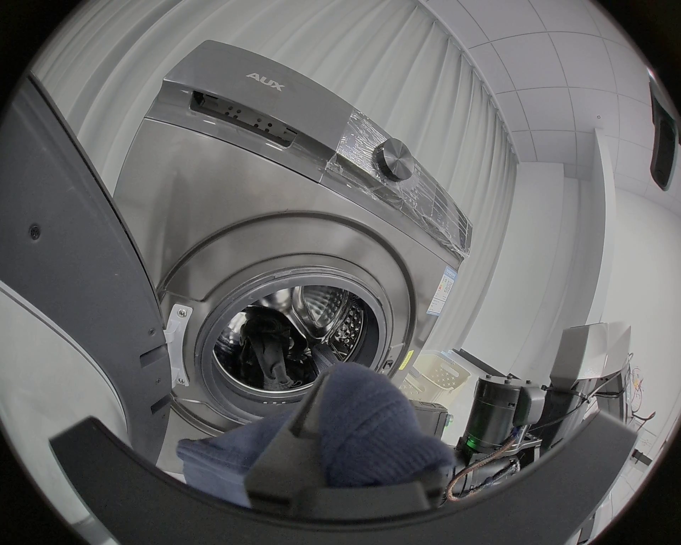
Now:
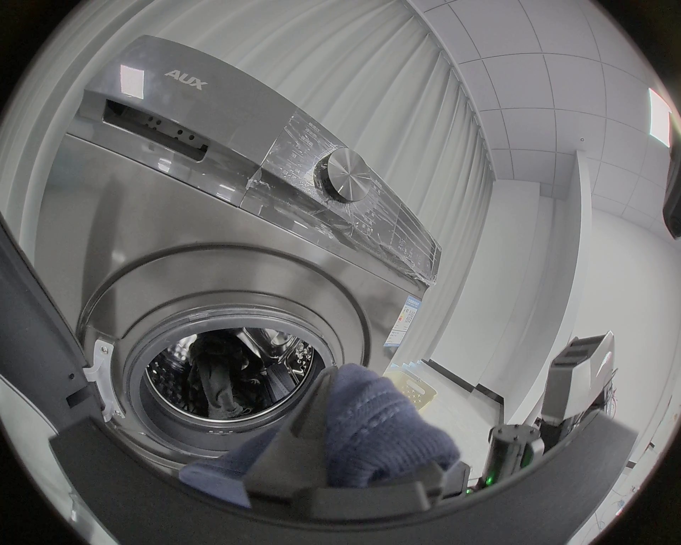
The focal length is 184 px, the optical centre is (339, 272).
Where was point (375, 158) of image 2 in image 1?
hidden
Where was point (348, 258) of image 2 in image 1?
[399, 227]
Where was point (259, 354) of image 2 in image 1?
[304, 335]
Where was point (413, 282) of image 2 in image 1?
[450, 252]
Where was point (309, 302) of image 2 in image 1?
[368, 266]
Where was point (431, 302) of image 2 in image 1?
[462, 289]
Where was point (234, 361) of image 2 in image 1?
[284, 339]
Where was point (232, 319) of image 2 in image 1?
[310, 277]
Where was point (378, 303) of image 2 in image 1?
[422, 272]
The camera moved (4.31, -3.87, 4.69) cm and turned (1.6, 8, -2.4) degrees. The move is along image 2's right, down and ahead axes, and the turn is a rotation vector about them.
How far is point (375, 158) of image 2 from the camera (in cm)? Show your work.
In image 1: hidden, so can't triangulate
Depth: about 87.2 cm
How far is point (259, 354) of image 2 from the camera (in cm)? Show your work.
In image 1: (304, 335)
Lens distortion: too large to triangulate
Depth: about 53.1 cm
